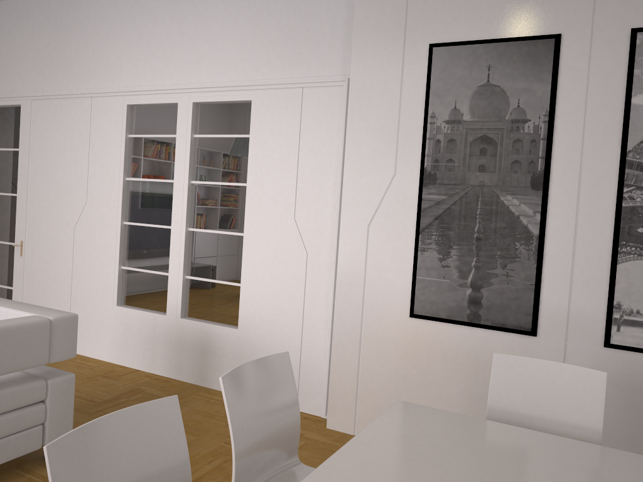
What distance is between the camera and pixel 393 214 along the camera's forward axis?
12.2 ft

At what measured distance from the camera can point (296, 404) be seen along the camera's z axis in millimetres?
2375

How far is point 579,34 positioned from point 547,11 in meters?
0.23

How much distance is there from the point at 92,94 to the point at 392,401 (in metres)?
3.86

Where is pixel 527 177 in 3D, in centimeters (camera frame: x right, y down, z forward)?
(123, -31, 331)

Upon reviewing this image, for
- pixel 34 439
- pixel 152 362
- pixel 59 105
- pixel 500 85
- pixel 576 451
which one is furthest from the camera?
pixel 59 105

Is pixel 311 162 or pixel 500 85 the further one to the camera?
pixel 311 162

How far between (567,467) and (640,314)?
149cm

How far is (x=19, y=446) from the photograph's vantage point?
9.71 ft

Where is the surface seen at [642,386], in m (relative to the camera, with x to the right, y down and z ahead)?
(1.77, 0.87, 3.06)

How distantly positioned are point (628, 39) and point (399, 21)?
1374 millimetres

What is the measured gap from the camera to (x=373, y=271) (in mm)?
3780

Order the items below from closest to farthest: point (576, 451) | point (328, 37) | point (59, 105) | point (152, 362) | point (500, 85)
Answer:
point (576, 451)
point (500, 85)
point (328, 37)
point (152, 362)
point (59, 105)

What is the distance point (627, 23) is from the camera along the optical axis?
121 inches

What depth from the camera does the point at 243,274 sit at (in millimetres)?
4465

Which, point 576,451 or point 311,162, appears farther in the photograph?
point 311,162

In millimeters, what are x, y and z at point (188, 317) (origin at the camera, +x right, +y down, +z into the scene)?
(-1141, 755, 4781)

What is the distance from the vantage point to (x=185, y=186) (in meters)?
4.73

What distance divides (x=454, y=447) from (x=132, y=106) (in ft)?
13.8

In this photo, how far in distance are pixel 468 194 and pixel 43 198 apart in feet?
13.9

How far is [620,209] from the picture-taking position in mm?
3099

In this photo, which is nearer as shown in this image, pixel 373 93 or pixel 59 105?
pixel 373 93

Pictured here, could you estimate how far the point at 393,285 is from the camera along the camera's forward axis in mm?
3716
